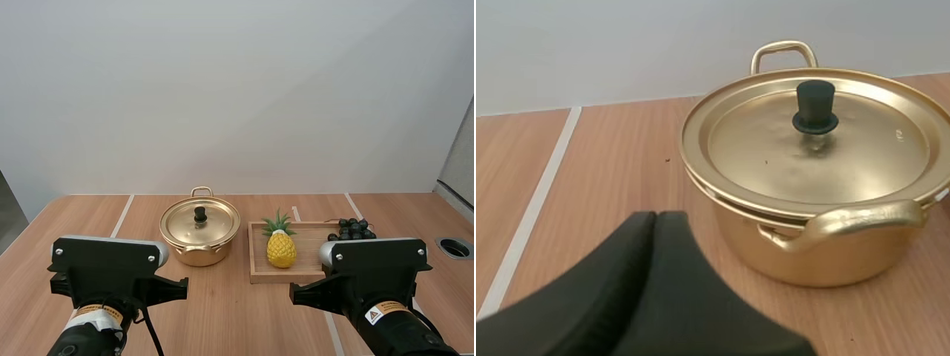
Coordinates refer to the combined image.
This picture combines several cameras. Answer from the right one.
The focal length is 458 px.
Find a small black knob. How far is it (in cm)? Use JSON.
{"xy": [817, 104], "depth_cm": 26.8}
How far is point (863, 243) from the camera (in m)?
0.237
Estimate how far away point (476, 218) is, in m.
0.358
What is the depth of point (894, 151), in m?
0.260
